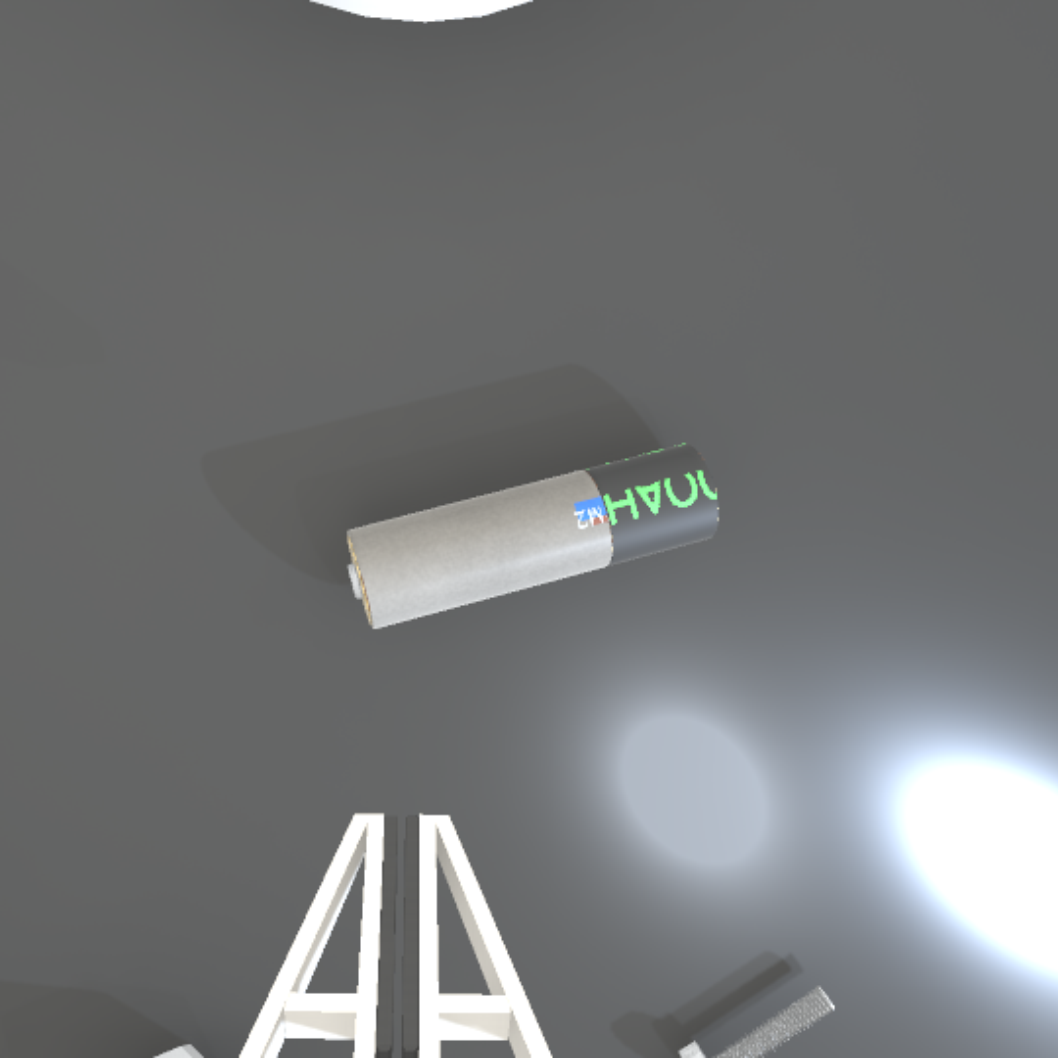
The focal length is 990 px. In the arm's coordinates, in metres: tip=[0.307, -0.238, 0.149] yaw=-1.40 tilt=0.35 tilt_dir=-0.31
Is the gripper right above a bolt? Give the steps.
Bolt: pixel (772, 1029)
Where the gripper would land: (339, 614)
Error right in the picture ≈ 0.097 m
Error up in the picture ≈ -0.099 m
Picture right, in the arm's axes = (cos(yaw), sin(yaw)) = (cos(-1.40), sin(-1.40)) = (0.170, -0.985)
Picture up, in the arm's axes = (-sin(yaw), cos(yaw)) = (0.985, 0.170)
Move = error right × picture right + error up × picture up = 0.097 × (0.170, -0.985) + (-0.099) × (0.985, 0.170) = (-0.081, -0.112) m
Goal = tip + move = (0.307, -0.238) + (-0.081, -0.112) = (0.226, -0.350) m
Length of the move = √((-0.081)² + (-0.112)²) = 0.138 m
Lined up (within 0.02 m)? 0.138 ≥ 0.02, so no
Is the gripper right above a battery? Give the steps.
Battery: pixel (531, 533)
Where the gripper would land: (339, 614)
Error right in the picture ≈ 0.032 m
Error up in the picture ≈ 0.020 m
Picture right, in the arm's axes = (cos(yaw), sin(yaw)) = (cos(-1.40), sin(-1.40)) = (0.170, -0.985)
Picture up, in the arm's axes = (-sin(yaw), cos(yaw)) = (0.985, 0.170)
Move = error right × picture right + error up × picture up = 0.032 × (0.170, -0.985) + 0.020 × (0.985, 0.170) = (0.025, -0.028) m
Goal = tip + move = (0.307, -0.238) + (0.025, -0.028) = (0.332, -0.266) m
Length of the move = √(0.025² + (-0.028)²) = 0.038 m
Lined up (within 0.02 m)? 0.038 ≥ 0.02, so no
